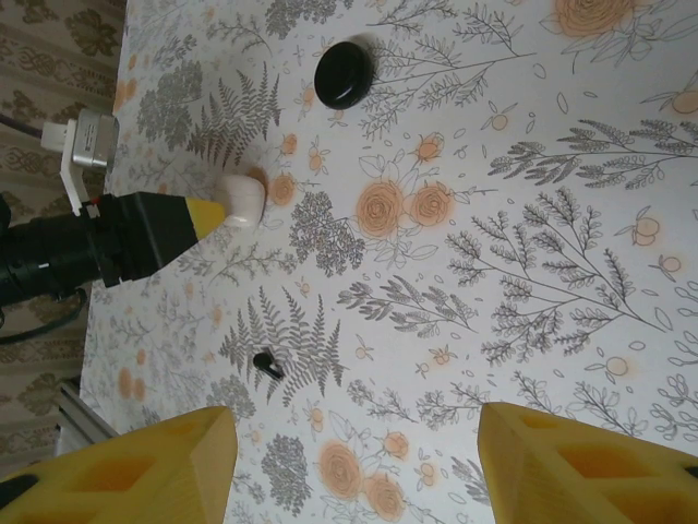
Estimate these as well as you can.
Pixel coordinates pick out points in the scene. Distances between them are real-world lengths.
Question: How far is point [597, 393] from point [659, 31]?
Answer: 7.1 in

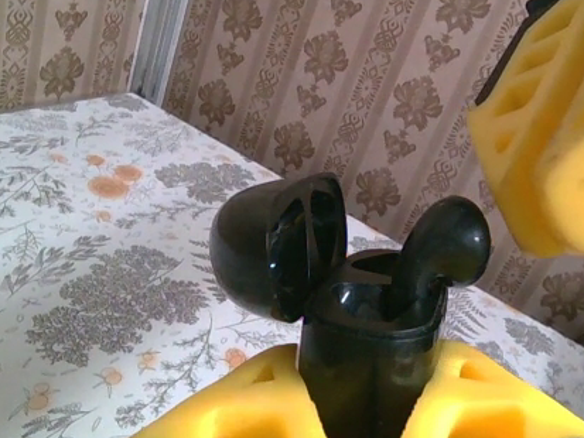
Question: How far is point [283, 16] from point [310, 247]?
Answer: 28.0 in

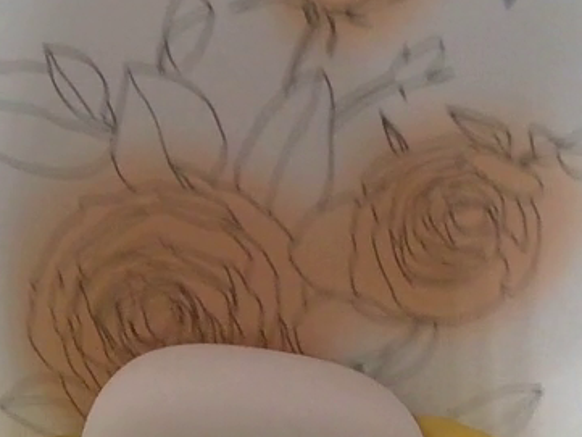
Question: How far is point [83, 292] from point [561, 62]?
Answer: 2.8 in

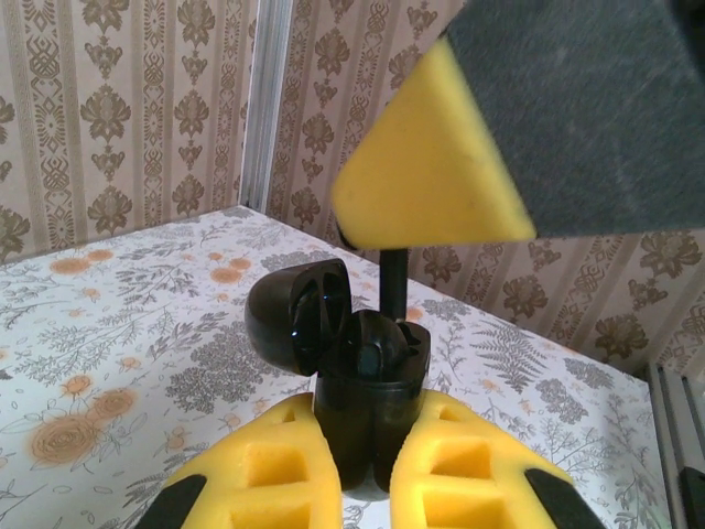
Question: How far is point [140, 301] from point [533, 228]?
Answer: 19.6 in

